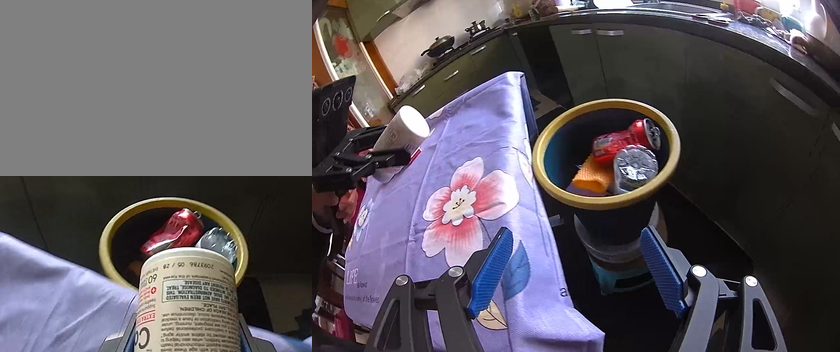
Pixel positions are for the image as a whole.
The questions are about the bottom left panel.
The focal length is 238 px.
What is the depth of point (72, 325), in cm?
21.1
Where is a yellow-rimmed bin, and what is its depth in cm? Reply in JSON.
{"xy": [112, 241], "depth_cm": 36.3}
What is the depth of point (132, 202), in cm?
74.1
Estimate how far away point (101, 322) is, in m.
0.218
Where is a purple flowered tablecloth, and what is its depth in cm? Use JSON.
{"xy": [15, 318], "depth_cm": 20.1}
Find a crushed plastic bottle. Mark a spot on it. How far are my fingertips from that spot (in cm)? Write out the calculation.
Where the fingertips would meet: pixel (185, 324), depth ~ 13.1 cm
Crushed plastic bottle: pixel (215, 241), depth ~ 36.5 cm
Ahead = object depth - fingertip depth = 36.5 - 13.1 = 23.4 cm
Right of the fingertips ~ 4.6 cm
Down from the fingertips ~ -6.7 cm
Straight-line distance = sqrt(ahead**2 + right**2 + down**2) = sqrt(23.4**2 + 4.6**2 + (-6.7)**2) = 24.8 cm
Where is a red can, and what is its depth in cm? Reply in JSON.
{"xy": [173, 233], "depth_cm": 39.9}
